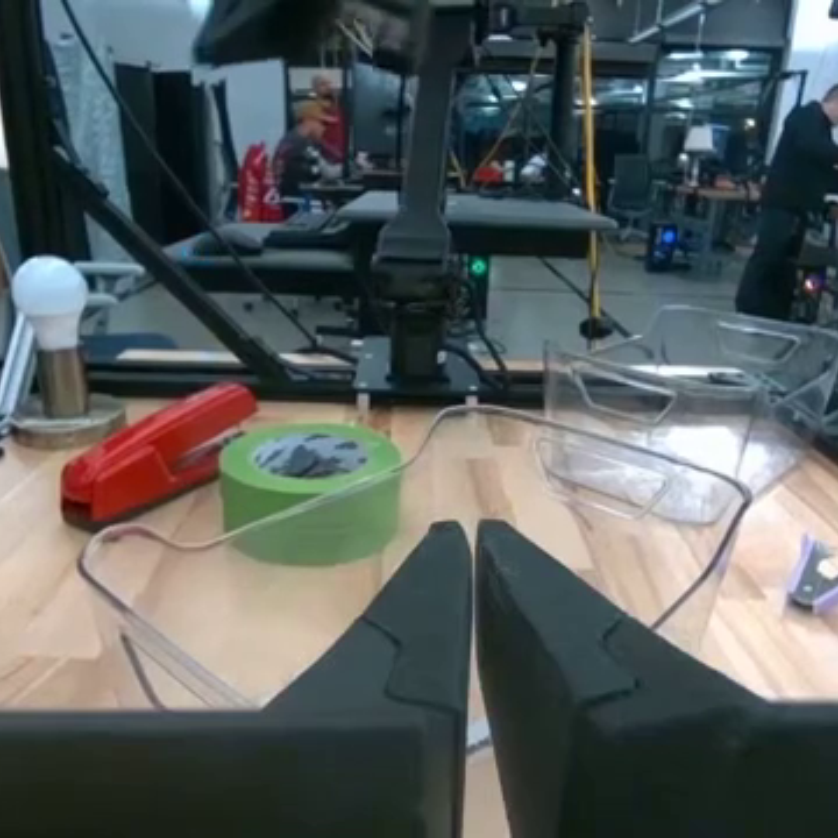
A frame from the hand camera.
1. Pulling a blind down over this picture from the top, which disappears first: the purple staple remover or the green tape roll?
the green tape roll
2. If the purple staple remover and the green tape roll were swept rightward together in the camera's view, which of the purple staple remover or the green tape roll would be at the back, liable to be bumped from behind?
the green tape roll
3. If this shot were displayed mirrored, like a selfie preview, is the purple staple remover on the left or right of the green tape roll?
left
